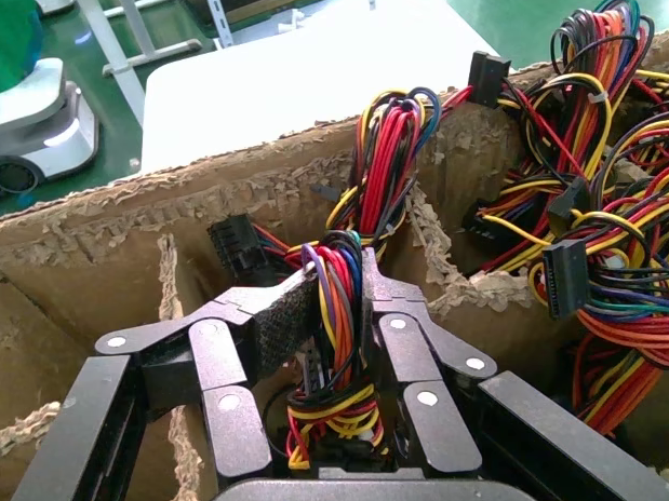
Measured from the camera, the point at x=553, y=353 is 0.22 m away.
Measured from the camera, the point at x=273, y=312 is 0.13 m away.
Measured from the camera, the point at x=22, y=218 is 0.22 m away.
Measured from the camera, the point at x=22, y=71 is 1.40 m away.
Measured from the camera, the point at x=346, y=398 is 0.14 m away.
